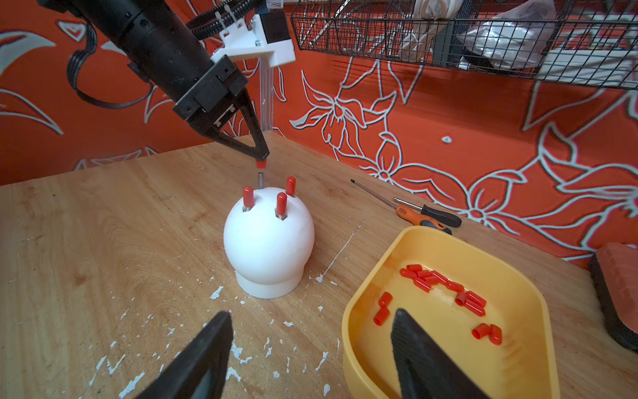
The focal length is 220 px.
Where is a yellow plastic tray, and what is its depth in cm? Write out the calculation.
Position in the image: (512, 370)
Edges: (344, 312), (548, 313)
Apparent span = √((548 − 344)² + (313 − 312)²) = 204 px
Actual span ≈ 22.1 cm
Depth = focal length × actual span / apparent span = 220 × 22.1 / 204 = 23.8 cm
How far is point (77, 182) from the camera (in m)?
0.470
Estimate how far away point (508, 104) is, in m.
0.430
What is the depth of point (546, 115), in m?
0.401
